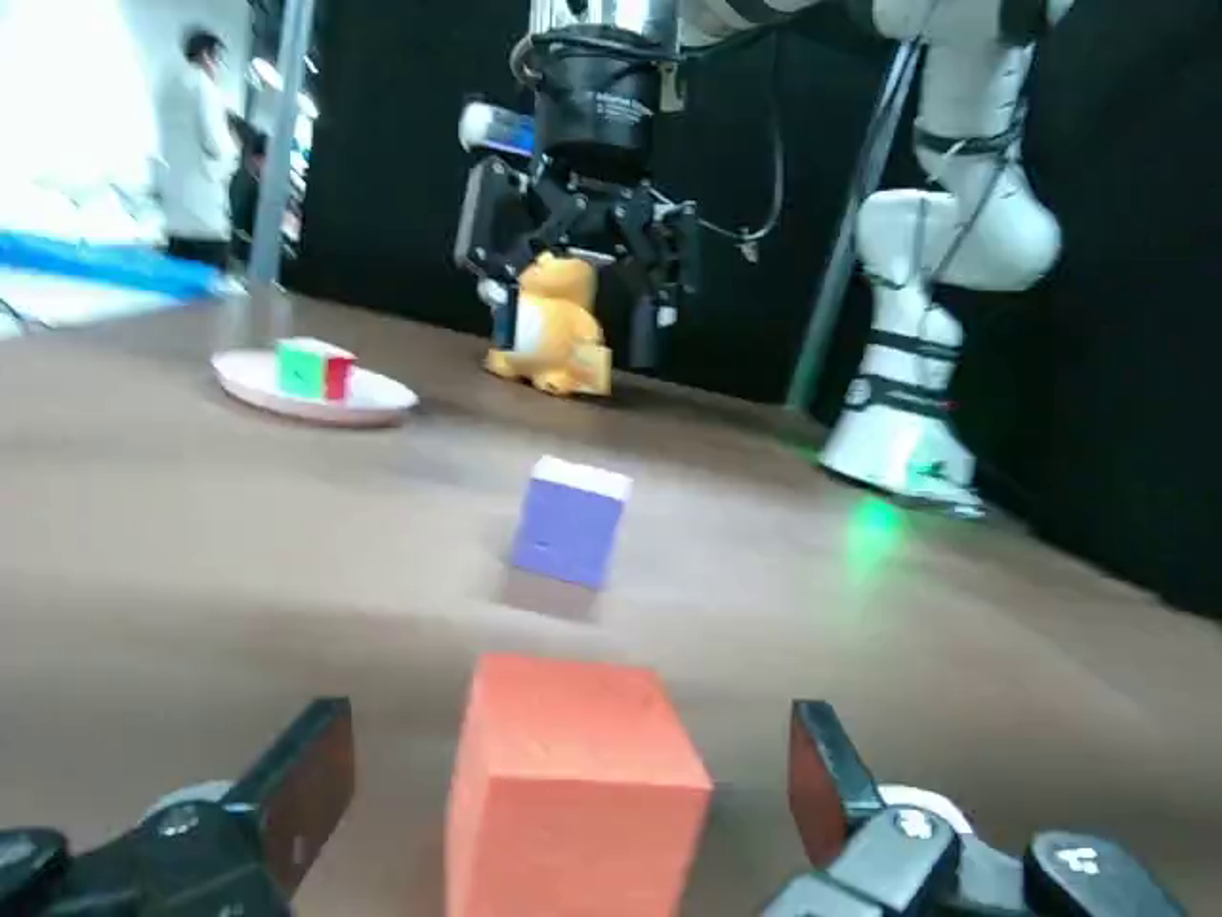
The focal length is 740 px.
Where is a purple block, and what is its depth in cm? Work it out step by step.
Position in the image: (575, 501)
Opposite edges: (555, 577), (585, 466)
Size in the image = √((585 - 555)² + (577 - 466)²) = 115 px
Physical size ≈ 7.3 cm
Depth = focal length × physical size / size in the image = 740 × 7.3 / 115 = 47.0 cm
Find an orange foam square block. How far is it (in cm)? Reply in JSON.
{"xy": [583, 788], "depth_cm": 19.0}
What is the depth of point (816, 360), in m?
1.677
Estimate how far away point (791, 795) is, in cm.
13.5
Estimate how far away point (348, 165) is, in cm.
141.8
